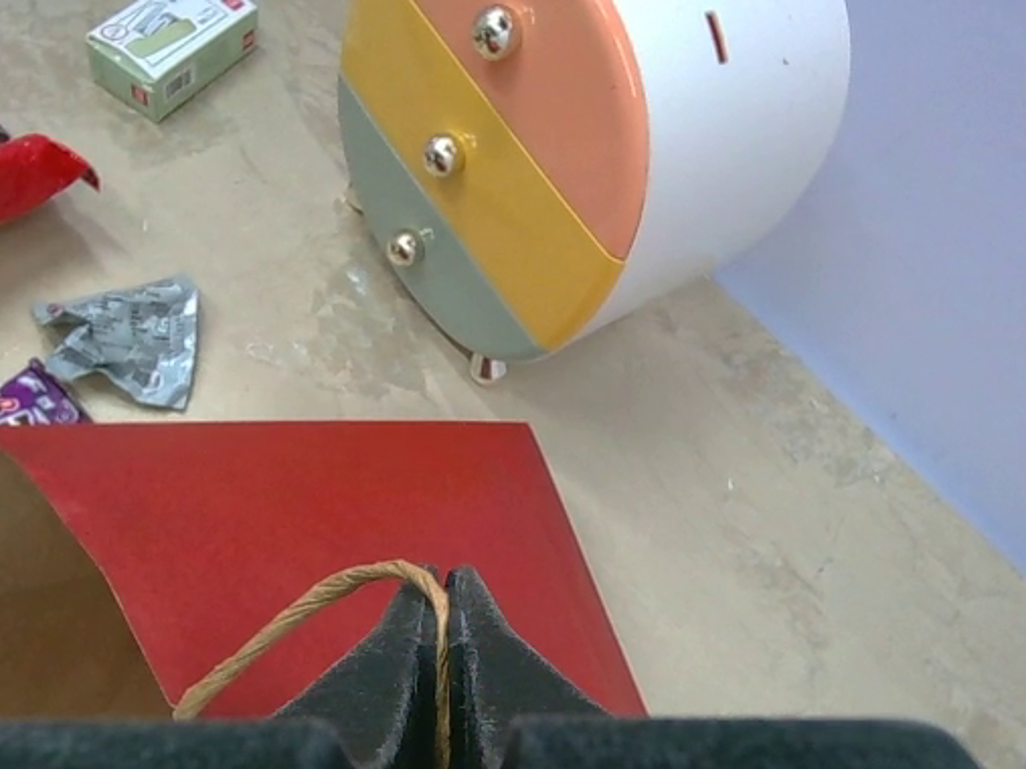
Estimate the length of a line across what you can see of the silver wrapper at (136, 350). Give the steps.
Physical size ≈ 8.2 cm
Endpoints: (49, 369), (195, 339)
Size in the image = √((195 − 49)² + (369 − 339)²) = 149 px
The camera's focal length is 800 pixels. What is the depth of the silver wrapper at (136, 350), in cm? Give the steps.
Depth = focal length × physical size ÷ size in the image = 800 × 8.2 ÷ 149 = 44.0 cm
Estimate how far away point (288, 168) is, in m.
0.553
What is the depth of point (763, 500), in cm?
57.2
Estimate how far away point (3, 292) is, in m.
0.460
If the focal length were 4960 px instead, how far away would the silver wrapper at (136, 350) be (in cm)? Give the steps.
Depth = focal length × physical size ÷ size in the image = 4960 × 8.2 ÷ 149 = 273.0 cm
